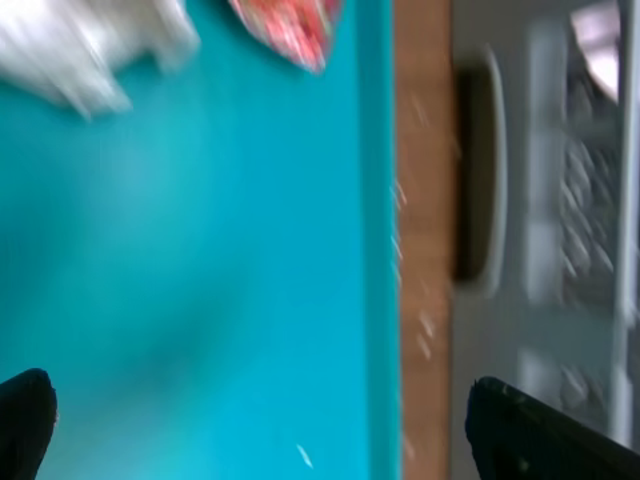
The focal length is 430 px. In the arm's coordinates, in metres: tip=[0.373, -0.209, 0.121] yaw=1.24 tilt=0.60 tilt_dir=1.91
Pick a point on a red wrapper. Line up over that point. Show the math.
Red wrapper: at (288, 27)
Going straight down, the gripper lands at: (136, 287)
Offset right in the picture ≈ 0.075 m
Offset up in the picture ≈ 0.129 m
Picture right, in the arm's axes = (cos(yaw), sin(yaw)) = (cos(1.24), sin(1.24)) = (0.325, 0.946)
Picture up, in the arm's axes = (-sin(yaw), cos(yaw)) = (-0.946, 0.325)
Move = offset right × picture right + offset up × picture up = 0.075 × (0.325, 0.946) + 0.129 × (-0.946, 0.325) = (-0.098, 0.113) m
Target = tip + move = (0.373, -0.209) + (-0.098, 0.113) = (0.275, -0.096) m
Distance to move = √((-0.098)² + 0.113²) = 0.150 m
Already lined up (within 0.02 m)? 0.150 ≥ 0.02, so no
